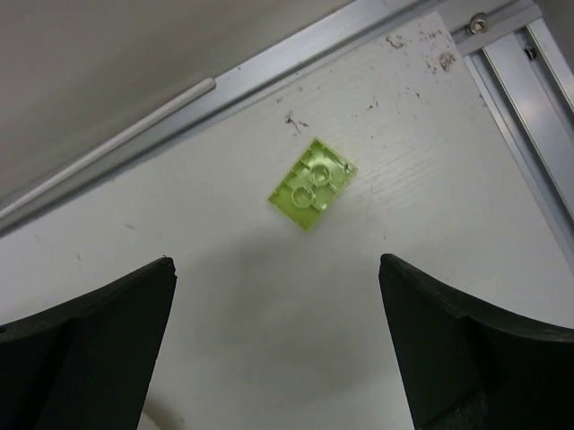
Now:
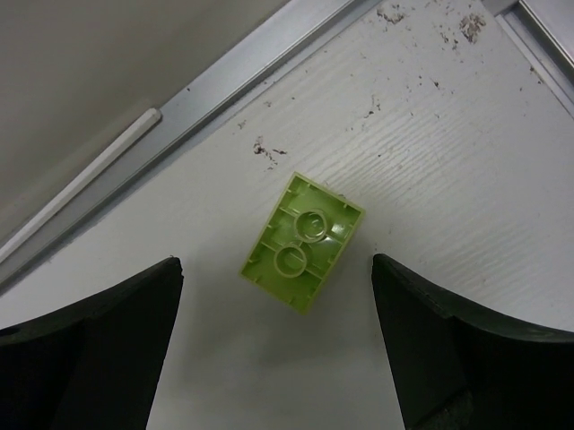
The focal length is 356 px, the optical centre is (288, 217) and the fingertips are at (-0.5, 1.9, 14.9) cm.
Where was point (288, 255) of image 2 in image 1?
[299, 195]
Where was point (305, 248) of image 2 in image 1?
[313, 189]
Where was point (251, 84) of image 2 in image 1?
[287, 72]
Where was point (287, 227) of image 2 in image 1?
[303, 174]
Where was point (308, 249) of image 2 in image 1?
[315, 190]
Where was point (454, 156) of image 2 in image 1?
[422, 145]
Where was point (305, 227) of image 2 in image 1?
[315, 176]
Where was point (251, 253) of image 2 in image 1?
[277, 187]
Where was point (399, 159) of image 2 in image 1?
[385, 142]
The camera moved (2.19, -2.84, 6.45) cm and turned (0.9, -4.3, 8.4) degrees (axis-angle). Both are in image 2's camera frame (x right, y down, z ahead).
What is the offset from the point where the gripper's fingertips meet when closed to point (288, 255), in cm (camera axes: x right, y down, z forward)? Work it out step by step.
Match in image 1: (299, 195)
Lens distortion: small
Corrected for the turn = (299, 195) rotated by (-0.9, 4.3, -8.4) degrees = (323, 197)
Shift in y = 197 − 255 = -58 px
Pixels from centre = 197 − 217 = -20 px
Depth = (focal length × move down − pixels from centre × move ahead) ÷ shift = (356 × (-2.84) − (-20) × 6.45) ÷ (-58) = (-1011.04 − (-129)) ÷ (-58) = -882.04 ÷ (-58) = 15.2 cm
Right of the camera = (x − centre x) × depth ÷ focal length = (288 − 288) × 15.2 ÷ 356 = 0.0 cm
Down from the camera = (y − centre y) × depth ÷ focal length = (255 − 217) × 15.2 ÷ 356 = 1.6 cm
Offset = (right, down, depth) − fingertips = (0.0, 1.6, 15.2) − (-0.5, 1.9, 14.9) = (0.5, -0.3, 0.3) cm
Is that point where the fingertips would close? yes
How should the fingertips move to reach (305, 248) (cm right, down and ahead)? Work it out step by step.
Match in image 1: (313, 189)
Lens distortion: small
Corrected for the turn = (313, 189) rotated by (-0.9, 4.3, -8.4) degrees = (336, 189)
Shift in y = 189 − 248 = -59 px
Pixels from centre = 189 − 217 = -28 px
Depth = (focal length × move down − pixels from centre × move ahead) ÷ shift = (356 × (-2.84) − (-28) × 6.45) ÷ (-59) = (-1011.04 − (-180.6)) ÷ (-59) = -830.44 ÷ (-59) = 14.1 cm
Right of the camera = (x − centre x) × depth ÷ focal length = (305 − 288) × 14.1 ÷ 356 = 0.7 cm
Down from the camera = (y − centre y) × depth ÷ focal length = (248 − 217) × 14.1 ÷ 356 = 1.2 cm
Offset = (right, down, depth) − fingertips = (0.7, 1.2, 14.1) − (-0.5, 1.9, 14.9) = (1.2, -0.7, -0.8) cm
Is that point where the fingertips would close? maybe
